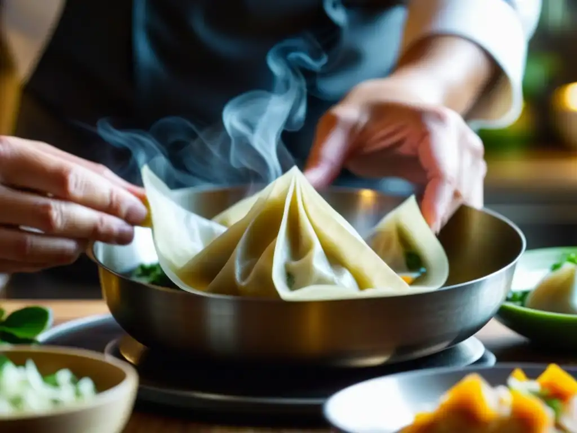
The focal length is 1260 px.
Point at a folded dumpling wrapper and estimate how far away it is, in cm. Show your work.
Position in the image: (269, 247)
Edges: (153, 226), (433, 289)
Apparent size = sqrt((433 - 153)^2 + (289 - 226)^2) = 287 px
True size: about 17.9 cm
Depth = focal length * true size / apparent size = 1260 * 17.9 / 287 = 78.6 cm
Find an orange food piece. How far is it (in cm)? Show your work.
Position in the image: (470, 399)
Edges: (451, 388), (497, 413)
Apparent size = sqrt((497 - 451)^2 + (413 - 388)^2) = 52 px
True size: about 2.4 cm
Depth = focal length * true size / apparent size = 1260 * 2.4 / 52 = 58.2 cm
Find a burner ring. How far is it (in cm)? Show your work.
Position in the image: (240, 379)
Edges: (43, 340), (489, 365)
Apparent size = sqrt((489 - 43)^2 + (365 - 340)^2) = 447 px
True size: about 25.3 cm
Depth = focal length * true size / apparent size = 1260 * 25.3 / 447 = 71.3 cm
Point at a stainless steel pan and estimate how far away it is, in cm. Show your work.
Position in the image: (319, 321)
Edges: (111, 312), (509, 283)
Apparent size = sqrt((509 - 111)^2 + (312 - 283)^2) = 399 px
True size: about 21.9 cm
Depth = focal length * true size / apparent size = 1260 * 21.9 / 399 = 69.2 cm
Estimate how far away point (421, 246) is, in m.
0.860
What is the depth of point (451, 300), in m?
0.694
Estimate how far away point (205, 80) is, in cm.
114.9
